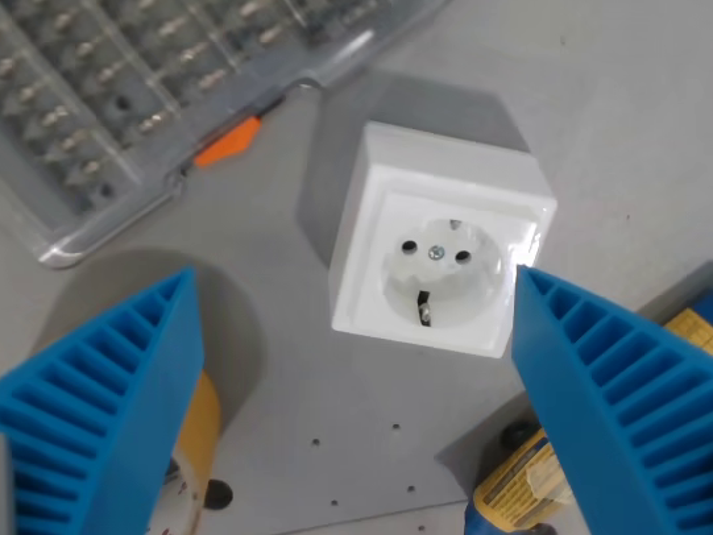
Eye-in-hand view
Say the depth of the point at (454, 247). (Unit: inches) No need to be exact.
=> About 11 in
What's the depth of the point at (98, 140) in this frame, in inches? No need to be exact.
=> About 11 in
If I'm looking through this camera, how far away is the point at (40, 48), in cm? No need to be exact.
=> About 26 cm
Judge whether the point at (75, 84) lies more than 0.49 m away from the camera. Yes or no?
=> No
